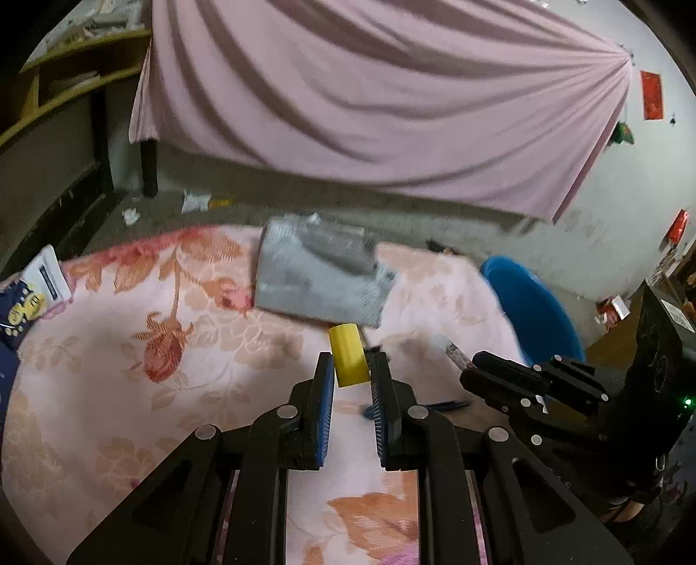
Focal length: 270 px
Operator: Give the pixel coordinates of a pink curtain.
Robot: column 370, row 100
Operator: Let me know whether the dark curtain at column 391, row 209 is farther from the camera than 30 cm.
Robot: This image doesn't seem to have a dark curtain in it.
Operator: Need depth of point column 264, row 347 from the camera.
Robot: 15.3 cm
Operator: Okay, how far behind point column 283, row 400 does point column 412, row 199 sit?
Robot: 90.6 cm
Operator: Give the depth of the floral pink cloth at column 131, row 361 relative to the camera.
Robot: 10.8 cm
